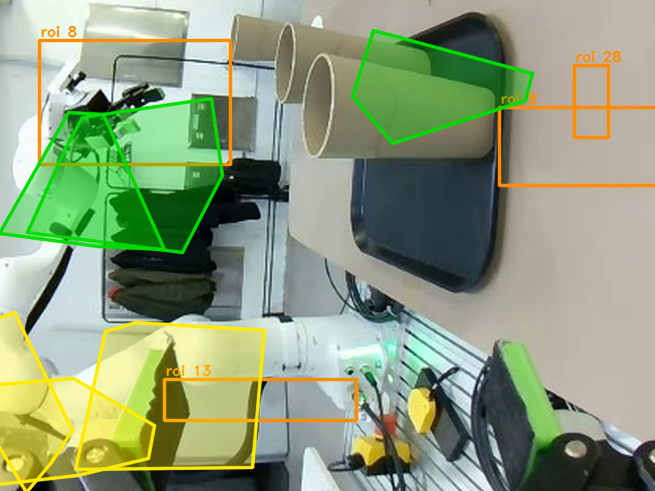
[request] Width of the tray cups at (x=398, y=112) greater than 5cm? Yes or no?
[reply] yes
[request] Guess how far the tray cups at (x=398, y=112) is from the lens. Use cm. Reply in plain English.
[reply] The tray cups at (x=398, y=112) sits about 44.3cm away.
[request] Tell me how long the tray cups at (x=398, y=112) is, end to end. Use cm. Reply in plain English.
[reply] Around 17.3cm, longest side.
